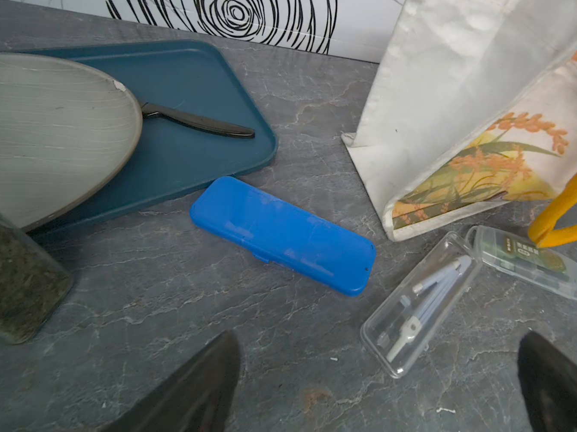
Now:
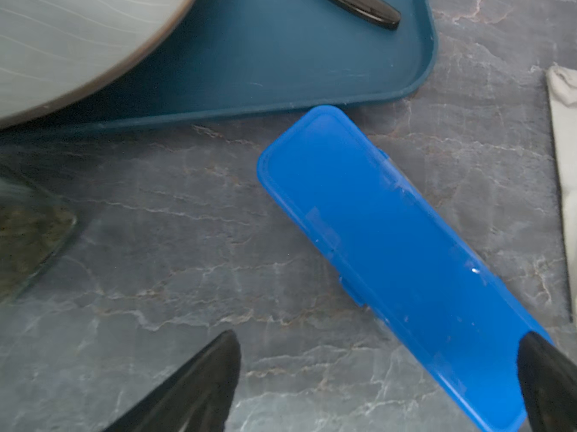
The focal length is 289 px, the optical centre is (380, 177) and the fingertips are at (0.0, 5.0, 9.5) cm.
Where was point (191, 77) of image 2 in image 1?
[134, 187]
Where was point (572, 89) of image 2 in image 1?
[354, 139]
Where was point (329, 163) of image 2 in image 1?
[231, 200]
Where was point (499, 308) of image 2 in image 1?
[341, 236]
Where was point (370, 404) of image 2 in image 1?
[289, 314]
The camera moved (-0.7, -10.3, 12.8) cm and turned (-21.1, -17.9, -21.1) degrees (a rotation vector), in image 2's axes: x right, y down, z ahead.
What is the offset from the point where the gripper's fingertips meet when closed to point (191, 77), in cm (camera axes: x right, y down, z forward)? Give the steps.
Match in image 1: (134, 187)
Lens distortion: small
Without the rotation = (134, 187) rotated by (21.1, 17.9, 21.1) degrees = (273, 18)
Parallax in x = 273 - 191 = 82 px
Pixels from centre = 273 - 380 = -107 px
Depth = (focal length * move right - pixels from centre * move ahead) / parallax = (289 * (-0.7) - (-107) * 12.8) / 82 = (-202.3 - (-1369.6)) / 82 = 1167.3 / 82 = 14.2 cm
Right of the camera: about -9.3 cm
Down from the camera: about -4.7 cm
Offset = (right, down, depth) - fingertips = (-9.3, -4.7, 14.2) - (0.0, 5.0, 9.5) = (-9.3, -9.7, 4.7) cm
Would closing now pinch that exact spot? no
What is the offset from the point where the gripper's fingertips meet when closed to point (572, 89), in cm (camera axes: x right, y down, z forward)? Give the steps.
Match in image 1: (354, 139)
Lens distortion: small
Without the rotation = (354, 139) rotated by (21.1, 17.9, 21.1) degrees = (487, 28)
Parallax in x = 487 - 572 = -85 px
Pixels from centre = 487 - 380 = 107 px
Depth = (focal length * move right - pixels from centre * move ahead) / parallax = (289 * (-0.7) - 107 * 12.8) / (-85) = (-202.3 - 1369.6) / (-85) = -1571.9 / (-85) = 18.5 cm
Right of the camera: about 12.4 cm
Down from the camera: about -5.3 cm
Offset = (right, down, depth) - fingertips = (12.4, -5.3, 18.5) - (0.0, 5.0, 9.5) = (12.4, -10.3, 9.0) cm
Would closing now pinch that exact spot? no
